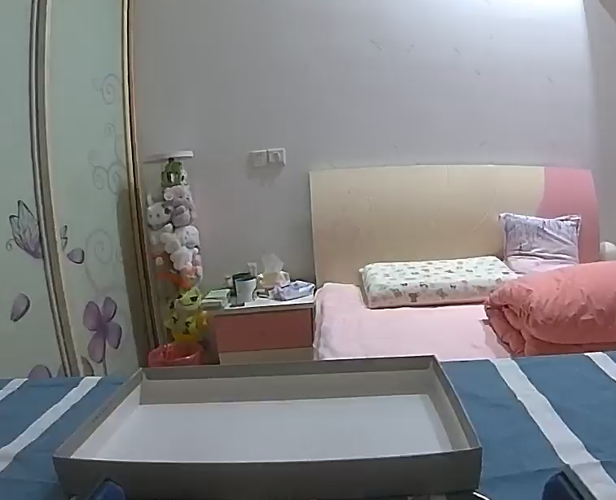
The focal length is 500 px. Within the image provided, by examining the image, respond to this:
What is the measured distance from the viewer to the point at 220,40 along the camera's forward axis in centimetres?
237.6

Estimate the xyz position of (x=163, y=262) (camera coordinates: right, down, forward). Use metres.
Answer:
(-0.681, 0.045, 2.307)

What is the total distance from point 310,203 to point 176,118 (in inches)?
31.99

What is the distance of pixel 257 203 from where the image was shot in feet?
8.03

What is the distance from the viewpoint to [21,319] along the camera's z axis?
4.666ft

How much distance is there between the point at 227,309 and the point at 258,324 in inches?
6.02

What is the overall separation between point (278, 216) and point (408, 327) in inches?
39.26

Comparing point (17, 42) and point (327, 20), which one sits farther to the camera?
point (327, 20)

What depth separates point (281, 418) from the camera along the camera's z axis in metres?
0.46

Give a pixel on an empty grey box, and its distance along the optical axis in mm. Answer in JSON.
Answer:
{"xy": [273, 425], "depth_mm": 439}

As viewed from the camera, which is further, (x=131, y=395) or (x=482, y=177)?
(x=482, y=177)

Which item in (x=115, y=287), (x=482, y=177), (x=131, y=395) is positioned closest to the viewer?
(x=131, y=395)

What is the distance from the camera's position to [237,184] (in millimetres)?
2444

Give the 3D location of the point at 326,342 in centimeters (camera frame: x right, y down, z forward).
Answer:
(6.0, 30.4, 163.5)

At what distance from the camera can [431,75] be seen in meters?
2.35

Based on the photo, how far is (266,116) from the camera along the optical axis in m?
2.41

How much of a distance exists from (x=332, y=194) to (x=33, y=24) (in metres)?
1.53

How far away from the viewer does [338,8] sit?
2341 mm
